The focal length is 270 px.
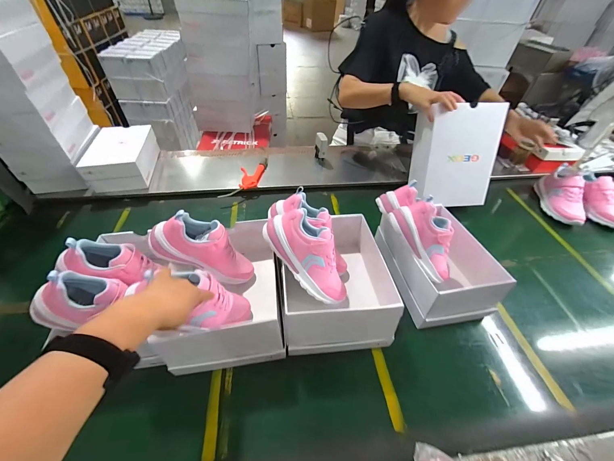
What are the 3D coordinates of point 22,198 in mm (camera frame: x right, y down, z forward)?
(-889, -102, 830)

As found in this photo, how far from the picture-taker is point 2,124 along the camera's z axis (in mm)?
717

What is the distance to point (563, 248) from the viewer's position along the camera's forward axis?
0.863 m

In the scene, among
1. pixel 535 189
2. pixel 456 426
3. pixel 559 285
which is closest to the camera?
pixel 456 426

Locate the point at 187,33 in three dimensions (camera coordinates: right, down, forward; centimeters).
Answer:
(-53.8, -88.9, 119.7)

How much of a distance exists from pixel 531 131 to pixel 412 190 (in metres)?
0.652

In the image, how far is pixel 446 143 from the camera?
0.811m

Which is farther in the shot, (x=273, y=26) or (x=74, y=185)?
(x=273, y=26)

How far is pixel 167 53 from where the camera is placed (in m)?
1.876

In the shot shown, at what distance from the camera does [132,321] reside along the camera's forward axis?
29.9cm

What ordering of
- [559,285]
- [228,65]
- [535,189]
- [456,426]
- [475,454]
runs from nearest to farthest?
[475,454] → [456,426] → [559,285] → [535,189] → [228,65]

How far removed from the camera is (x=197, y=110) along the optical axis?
4.634ft

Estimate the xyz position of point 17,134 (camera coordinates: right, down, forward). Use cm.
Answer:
(-80.8, -26.8, 74.1)

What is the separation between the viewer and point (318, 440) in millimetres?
492

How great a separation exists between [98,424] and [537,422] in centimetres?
78.9

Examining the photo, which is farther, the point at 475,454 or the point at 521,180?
the point at 521,180

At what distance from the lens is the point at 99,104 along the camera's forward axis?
1.822 meters

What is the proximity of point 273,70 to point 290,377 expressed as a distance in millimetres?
1915

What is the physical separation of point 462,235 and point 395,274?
21.7 cm

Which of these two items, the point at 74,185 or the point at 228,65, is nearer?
the point at 74,185

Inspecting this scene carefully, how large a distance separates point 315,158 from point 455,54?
2.168 feet

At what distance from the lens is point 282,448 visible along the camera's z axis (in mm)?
485

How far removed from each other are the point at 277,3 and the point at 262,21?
16.5 centimetres
